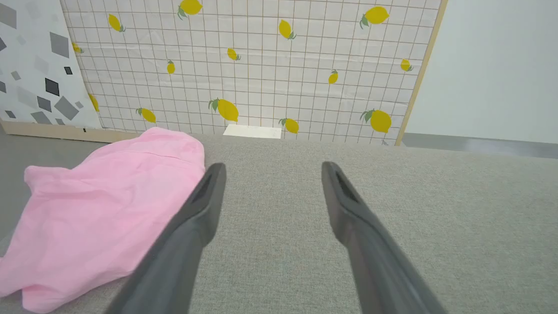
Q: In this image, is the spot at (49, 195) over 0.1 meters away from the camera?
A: yes
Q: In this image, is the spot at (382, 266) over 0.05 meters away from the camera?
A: yes
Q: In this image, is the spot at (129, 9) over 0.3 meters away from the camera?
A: yes
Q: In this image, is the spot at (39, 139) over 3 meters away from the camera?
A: no
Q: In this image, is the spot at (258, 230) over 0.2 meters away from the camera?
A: yes
